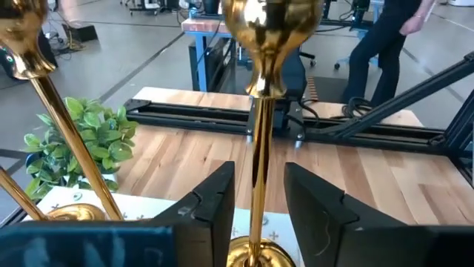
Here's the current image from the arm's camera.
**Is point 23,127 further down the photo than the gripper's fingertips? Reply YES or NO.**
NO

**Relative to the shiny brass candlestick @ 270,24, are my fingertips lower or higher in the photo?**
lower

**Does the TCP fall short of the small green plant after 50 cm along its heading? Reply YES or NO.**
NO

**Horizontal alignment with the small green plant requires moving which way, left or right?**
left

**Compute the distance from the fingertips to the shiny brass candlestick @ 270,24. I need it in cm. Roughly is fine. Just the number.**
7

